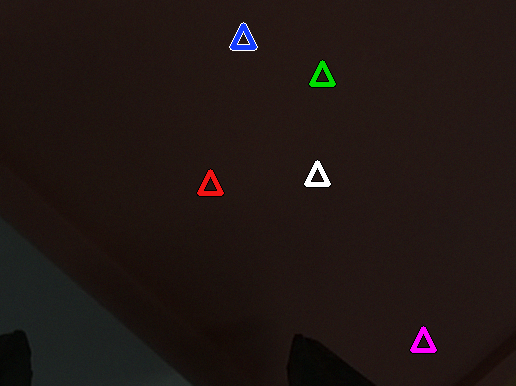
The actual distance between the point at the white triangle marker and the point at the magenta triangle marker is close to 5 cm.
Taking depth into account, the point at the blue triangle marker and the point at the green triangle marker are 2 cm apart.
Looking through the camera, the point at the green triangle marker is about 16 cm away.
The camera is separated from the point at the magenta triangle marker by 17 cm.
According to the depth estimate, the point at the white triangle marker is 16 cm from the camera.
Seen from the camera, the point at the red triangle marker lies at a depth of 16 cm.
